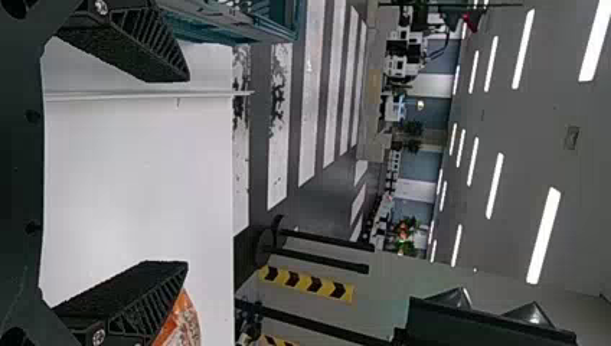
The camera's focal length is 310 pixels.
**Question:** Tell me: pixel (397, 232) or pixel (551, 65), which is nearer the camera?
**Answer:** Pixel (551, 65).

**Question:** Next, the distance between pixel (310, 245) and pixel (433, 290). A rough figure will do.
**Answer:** 1.2 meters.

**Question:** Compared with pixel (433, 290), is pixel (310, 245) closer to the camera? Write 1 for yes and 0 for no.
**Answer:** 0

